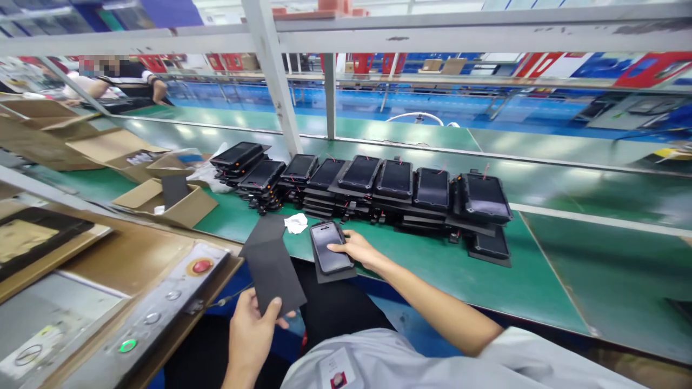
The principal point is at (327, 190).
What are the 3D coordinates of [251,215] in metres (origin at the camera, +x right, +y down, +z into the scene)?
(-0.266, 0.117, 0.590)

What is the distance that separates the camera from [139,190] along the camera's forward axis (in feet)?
1.84

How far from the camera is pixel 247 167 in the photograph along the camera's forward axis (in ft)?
1.82

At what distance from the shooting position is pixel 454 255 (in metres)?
0.47

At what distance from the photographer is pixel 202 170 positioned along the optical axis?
1.908 ft

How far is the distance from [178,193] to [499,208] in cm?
88.8

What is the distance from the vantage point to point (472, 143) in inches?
151.64

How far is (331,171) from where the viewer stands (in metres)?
0.51

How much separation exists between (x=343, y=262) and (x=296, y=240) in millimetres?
169

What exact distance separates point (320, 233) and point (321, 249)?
0.06 meters

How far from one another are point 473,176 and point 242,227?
69.6 cm

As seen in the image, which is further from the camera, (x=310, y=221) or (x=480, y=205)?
(x=310, y=221)

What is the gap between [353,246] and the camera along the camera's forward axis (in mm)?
389

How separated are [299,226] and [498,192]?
52.5 centimetres

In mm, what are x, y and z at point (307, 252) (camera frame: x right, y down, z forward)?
(-59, 240, 488)

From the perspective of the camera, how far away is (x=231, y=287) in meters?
0.49

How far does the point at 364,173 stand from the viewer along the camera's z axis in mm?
444

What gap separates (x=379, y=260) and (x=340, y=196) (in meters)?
0.21

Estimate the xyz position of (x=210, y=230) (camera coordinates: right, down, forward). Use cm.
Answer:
(-39.1, 17.8, 56.4)
